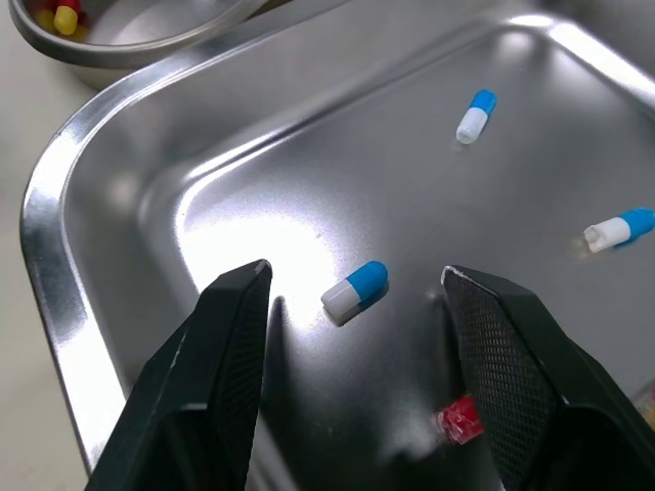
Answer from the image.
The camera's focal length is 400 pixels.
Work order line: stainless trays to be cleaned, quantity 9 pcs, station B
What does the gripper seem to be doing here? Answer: Picking up capsules from a tray
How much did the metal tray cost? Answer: The photo doesn't show what the tray cost, so I can't tell.
How far is the blue-white capsule at (355, 291) from pixel (378, 462)? Measure in mm. No need to be exact. Leave out the unit. Answer: 43
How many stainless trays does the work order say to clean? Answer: 9 pcs
Tell me how far it is between pixel (518, 221) and pixel (359, 384). Measure in mm. No need to be exact. Leave out the unit. Answer: 71
please estimate depth for pixel (324, 401)
Measure in mm. No need to be exact. Leave out the unit. Answer: 100
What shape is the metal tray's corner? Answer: Rounded
